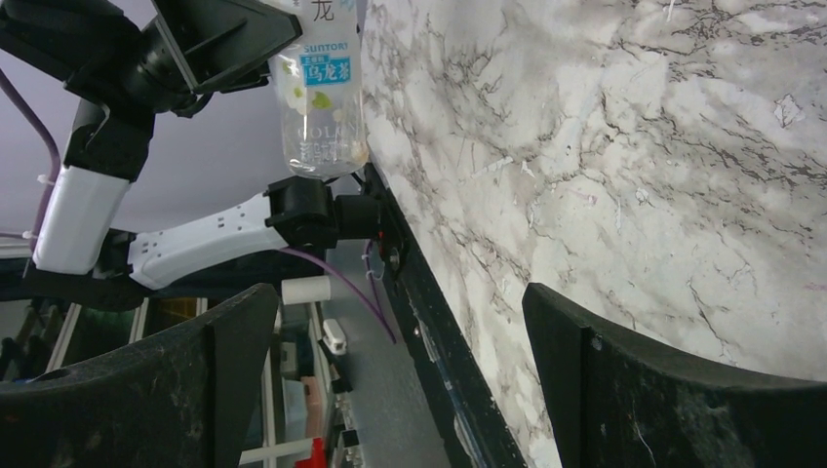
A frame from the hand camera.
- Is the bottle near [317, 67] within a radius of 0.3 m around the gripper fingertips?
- yes
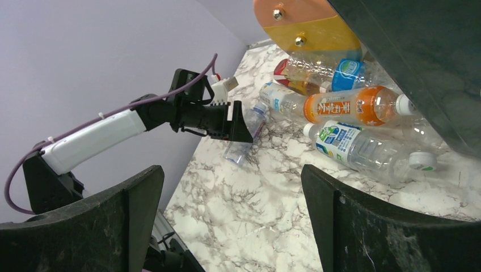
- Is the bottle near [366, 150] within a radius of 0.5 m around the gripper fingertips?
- yes
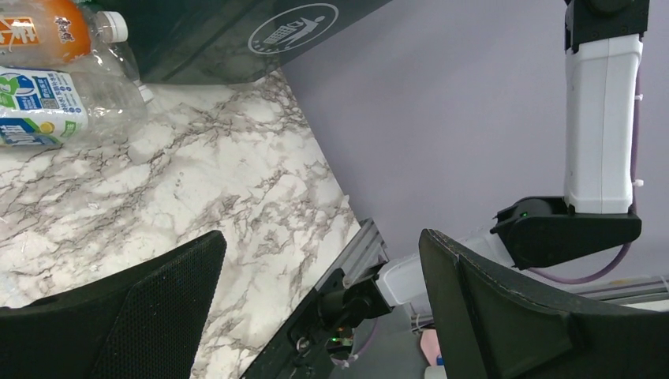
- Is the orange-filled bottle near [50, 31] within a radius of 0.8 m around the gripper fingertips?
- yes
